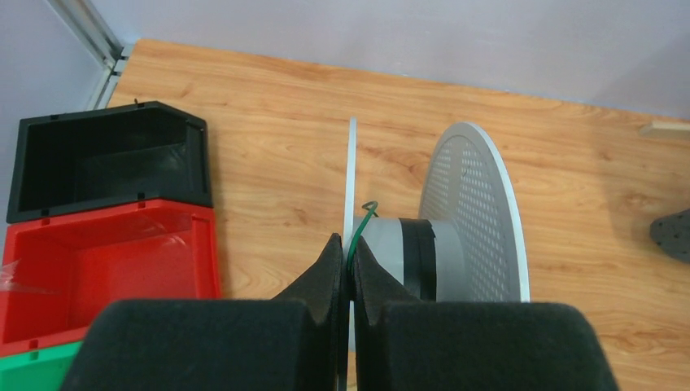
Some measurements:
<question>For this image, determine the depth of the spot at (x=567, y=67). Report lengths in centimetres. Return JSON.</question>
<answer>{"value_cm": 47.3}</answer>
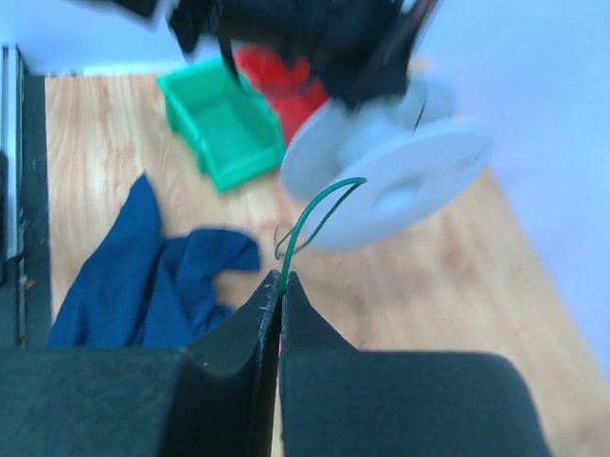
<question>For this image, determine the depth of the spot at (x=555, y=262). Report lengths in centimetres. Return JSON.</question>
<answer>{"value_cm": 63.9}</answer>
